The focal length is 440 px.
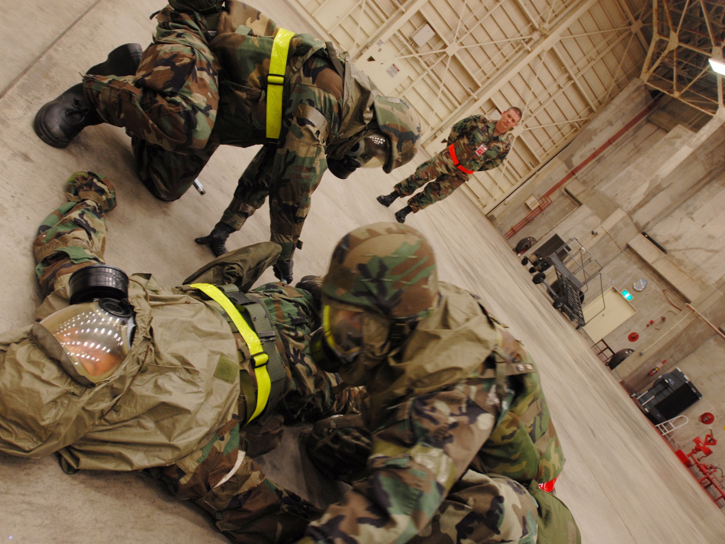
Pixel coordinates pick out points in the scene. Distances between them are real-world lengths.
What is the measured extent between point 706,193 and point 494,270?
650 centimetres

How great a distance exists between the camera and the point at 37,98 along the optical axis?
6.78 ft

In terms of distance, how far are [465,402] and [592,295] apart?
33.0 ft

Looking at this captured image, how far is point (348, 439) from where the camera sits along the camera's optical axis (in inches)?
68.4

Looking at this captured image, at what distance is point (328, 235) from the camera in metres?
3.31

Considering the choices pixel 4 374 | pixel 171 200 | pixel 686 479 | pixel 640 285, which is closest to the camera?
pixel 4 374

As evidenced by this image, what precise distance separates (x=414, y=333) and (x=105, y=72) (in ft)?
6.60

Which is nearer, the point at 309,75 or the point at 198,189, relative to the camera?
the point at 309,75

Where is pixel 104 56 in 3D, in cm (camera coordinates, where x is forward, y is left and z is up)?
(265, 156, 130)

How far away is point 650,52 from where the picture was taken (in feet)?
33.5

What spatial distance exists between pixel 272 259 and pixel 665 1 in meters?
11.6

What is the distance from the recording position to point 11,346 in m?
1.06

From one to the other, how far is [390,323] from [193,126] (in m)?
1.24

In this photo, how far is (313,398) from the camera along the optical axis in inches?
72.3

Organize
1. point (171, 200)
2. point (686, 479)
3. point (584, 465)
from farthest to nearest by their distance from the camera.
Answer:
point (686, 479), point (584, 465), point (171, 200)

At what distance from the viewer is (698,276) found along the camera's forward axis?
856cm

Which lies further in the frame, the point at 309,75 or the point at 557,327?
the point at 557,327

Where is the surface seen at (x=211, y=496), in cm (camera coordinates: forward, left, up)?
(135, 47, -69)

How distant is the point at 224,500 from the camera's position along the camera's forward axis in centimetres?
136

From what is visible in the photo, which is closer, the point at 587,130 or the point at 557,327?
the point at 557,327

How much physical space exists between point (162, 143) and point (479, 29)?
378 inches

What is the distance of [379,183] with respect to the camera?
18.8ft

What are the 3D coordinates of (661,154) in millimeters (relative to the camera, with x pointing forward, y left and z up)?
(9751, -6732, 2654)
